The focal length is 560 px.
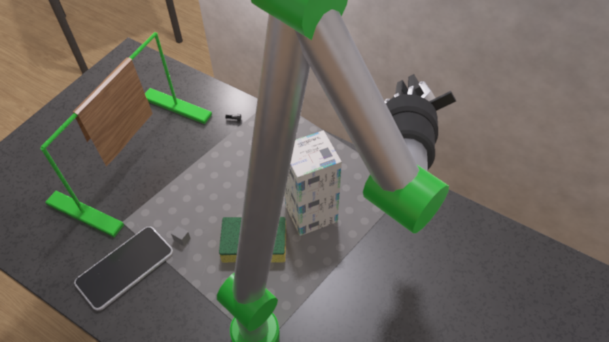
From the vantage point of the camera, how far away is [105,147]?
101.0cm

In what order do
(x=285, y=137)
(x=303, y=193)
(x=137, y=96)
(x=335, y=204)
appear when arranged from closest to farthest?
(x=285, y=137), (x=303, y=193), (x=335, y=204), (x=137, y=96)

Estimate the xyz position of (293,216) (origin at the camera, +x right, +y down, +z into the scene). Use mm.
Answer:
(-20, 83, 1008)

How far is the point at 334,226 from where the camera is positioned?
1.021 metres

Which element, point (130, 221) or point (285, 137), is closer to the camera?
point (285, 137)

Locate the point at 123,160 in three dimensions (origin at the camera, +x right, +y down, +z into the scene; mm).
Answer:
(-363, -21, 1120)

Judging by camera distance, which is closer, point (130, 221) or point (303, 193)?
point (303, 193)

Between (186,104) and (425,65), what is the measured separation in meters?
0.531

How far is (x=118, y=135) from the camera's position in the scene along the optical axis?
1.031 metres

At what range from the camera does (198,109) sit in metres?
1.182

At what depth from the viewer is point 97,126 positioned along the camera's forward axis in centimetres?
97.1

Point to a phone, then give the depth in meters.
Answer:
(123, 268), 0.968 meters

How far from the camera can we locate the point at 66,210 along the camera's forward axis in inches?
40.85

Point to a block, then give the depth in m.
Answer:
(181, 235), 0.985 m

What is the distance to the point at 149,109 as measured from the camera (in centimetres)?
109.1

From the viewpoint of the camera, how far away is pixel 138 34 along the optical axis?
89.47 inches

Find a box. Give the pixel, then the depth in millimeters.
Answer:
(313, 184), 895 millimeters

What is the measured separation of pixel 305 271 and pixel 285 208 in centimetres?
13.3

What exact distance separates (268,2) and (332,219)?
23.57 inches

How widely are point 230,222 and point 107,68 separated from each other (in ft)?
1.773
